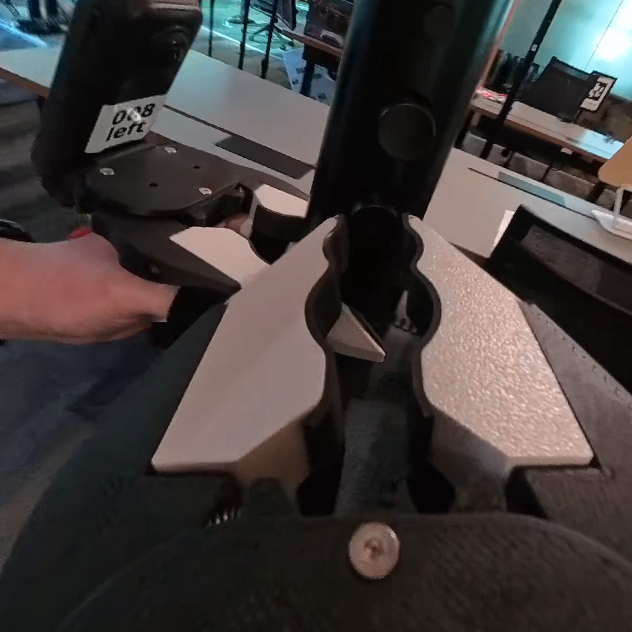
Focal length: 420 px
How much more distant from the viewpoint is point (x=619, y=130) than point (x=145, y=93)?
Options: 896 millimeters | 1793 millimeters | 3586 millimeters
3586 millimeters
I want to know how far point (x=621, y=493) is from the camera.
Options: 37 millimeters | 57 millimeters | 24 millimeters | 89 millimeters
57 millimeters
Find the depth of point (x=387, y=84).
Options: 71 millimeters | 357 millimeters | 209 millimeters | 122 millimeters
122 millimeters
